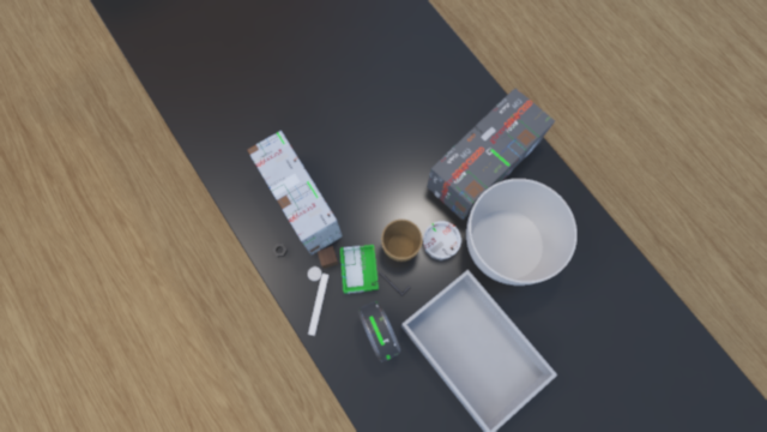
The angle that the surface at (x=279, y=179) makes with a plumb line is 90°.
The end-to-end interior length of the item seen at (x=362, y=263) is 66 mm.
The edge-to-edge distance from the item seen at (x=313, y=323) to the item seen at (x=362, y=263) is 23 mm.
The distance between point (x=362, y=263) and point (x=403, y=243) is 75 mm.
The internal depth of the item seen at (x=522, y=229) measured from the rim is 95 mm.
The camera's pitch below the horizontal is 74°.
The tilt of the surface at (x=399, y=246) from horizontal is 0°.
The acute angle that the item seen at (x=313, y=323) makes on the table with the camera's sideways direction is 79°.
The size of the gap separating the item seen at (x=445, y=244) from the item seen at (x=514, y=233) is 12 mm.
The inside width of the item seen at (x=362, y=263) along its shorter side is 49 mm.
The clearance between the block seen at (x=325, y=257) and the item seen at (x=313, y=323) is 9 mm.
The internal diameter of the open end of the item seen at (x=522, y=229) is 151 mm.
